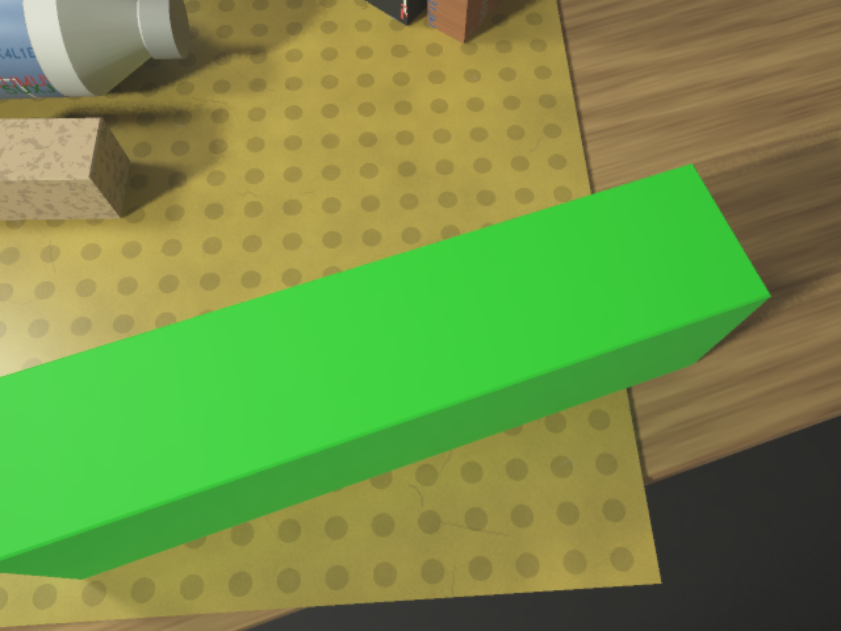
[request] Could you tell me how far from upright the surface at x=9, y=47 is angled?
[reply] 30°
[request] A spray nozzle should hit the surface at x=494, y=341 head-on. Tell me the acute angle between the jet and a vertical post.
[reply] 0°
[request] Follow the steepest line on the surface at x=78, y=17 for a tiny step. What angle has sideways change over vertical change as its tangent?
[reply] 41°
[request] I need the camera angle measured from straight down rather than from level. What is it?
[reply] 23°
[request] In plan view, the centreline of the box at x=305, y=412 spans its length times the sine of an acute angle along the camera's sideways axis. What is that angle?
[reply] 70°
